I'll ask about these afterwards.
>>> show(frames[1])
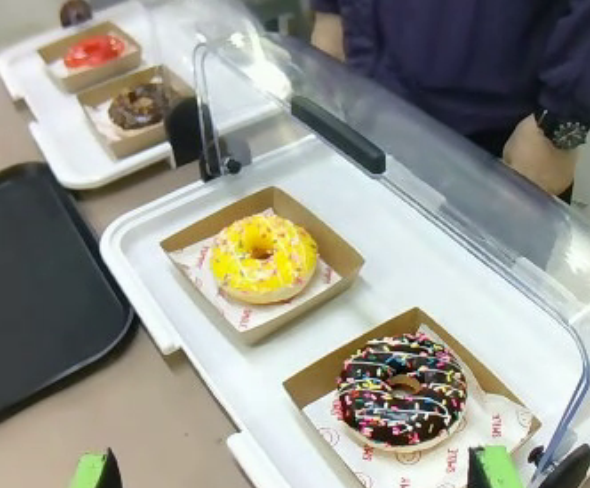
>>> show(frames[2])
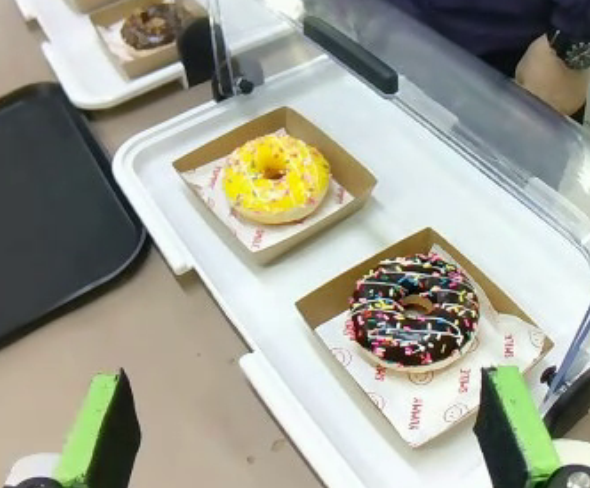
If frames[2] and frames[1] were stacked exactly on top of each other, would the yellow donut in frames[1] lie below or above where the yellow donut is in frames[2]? Below
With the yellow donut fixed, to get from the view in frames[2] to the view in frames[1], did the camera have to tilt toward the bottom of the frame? No
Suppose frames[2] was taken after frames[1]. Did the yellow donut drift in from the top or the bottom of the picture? The bottom
